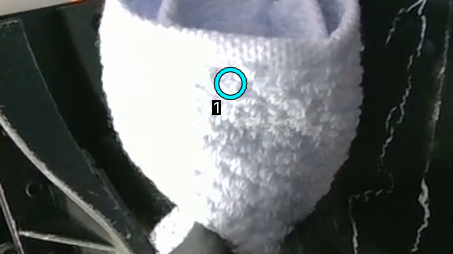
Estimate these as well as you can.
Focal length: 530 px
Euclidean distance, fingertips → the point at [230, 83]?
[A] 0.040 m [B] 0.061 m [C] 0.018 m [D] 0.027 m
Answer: [B] 0.061 m
